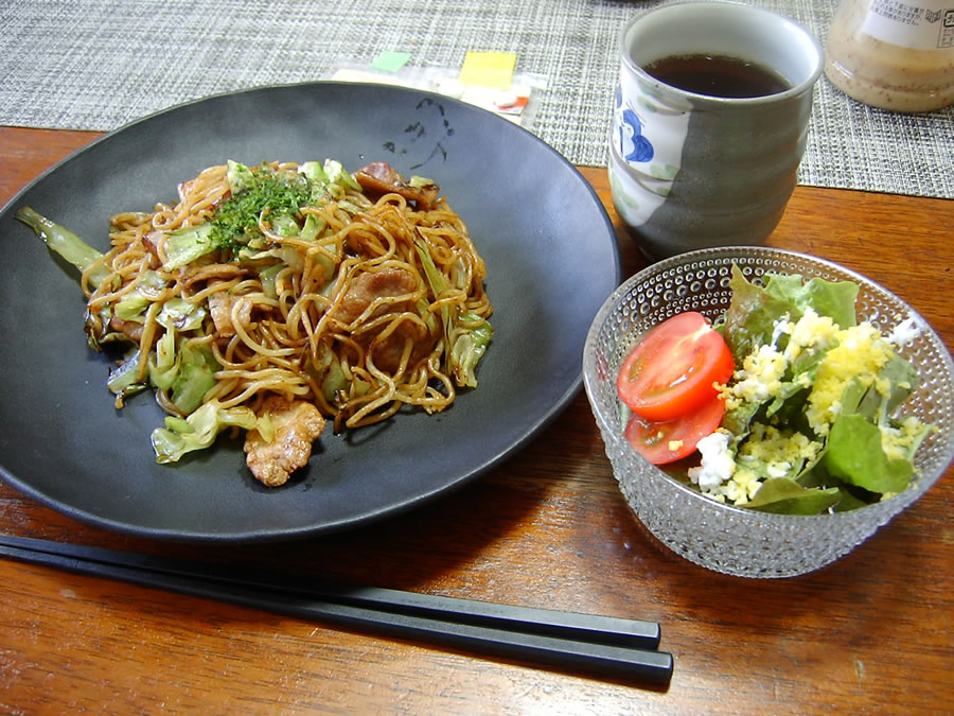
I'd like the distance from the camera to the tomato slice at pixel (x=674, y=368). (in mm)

352 mm, roughly.

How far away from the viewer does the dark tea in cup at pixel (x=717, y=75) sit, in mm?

423 mm, roughly.

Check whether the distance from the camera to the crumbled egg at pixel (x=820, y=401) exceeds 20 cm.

Yes.

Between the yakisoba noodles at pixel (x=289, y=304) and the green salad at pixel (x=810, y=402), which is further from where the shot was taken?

My answer is the yakisoba noodles.

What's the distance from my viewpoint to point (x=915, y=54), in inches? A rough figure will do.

Close to 21 in.

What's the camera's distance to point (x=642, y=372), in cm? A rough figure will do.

Depth: 36 cm.

